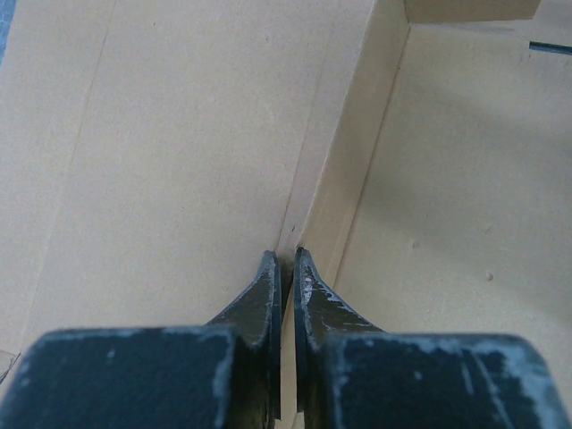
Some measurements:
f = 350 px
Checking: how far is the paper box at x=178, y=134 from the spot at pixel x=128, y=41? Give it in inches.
about 2.5 inches

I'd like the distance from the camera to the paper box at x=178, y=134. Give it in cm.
about 17.8 centimeters

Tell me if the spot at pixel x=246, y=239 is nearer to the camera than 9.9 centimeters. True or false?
false

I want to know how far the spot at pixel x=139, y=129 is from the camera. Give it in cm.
about 18.3 centimeters

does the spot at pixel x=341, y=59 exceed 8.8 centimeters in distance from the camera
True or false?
true

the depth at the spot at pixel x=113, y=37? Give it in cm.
about 19.0 centimeters

